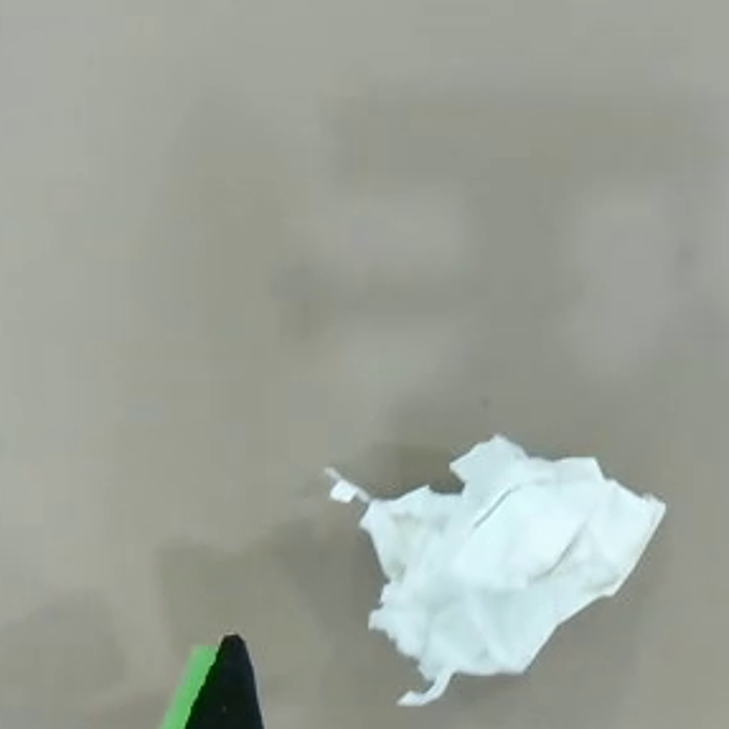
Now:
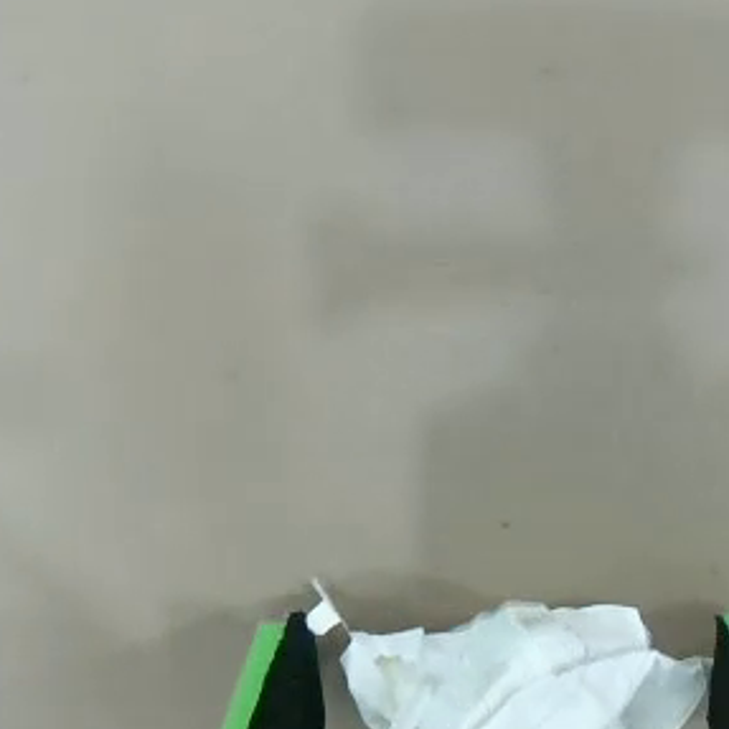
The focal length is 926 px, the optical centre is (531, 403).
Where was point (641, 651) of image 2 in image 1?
[599, 480]
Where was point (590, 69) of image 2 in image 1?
[548, 52]
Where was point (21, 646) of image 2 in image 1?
[66, 538]
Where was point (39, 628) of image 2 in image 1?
[84, 520]
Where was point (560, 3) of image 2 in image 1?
[525, 4]
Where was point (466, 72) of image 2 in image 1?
[455, 54]
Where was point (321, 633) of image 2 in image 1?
[346, 503]
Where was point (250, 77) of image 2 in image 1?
[288, 57]
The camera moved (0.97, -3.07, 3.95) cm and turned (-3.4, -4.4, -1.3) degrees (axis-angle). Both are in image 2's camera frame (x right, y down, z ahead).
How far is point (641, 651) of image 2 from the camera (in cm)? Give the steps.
Match in image 1: (599, 480)
Lens distortion: too large to triangulate
Estimated depth ≈ 12.8 cm
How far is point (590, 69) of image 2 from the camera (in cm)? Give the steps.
Match in image 1: (548, 52)
Lens distortion: too large to triangulate
Estimated depth ≈ 13.3 cm
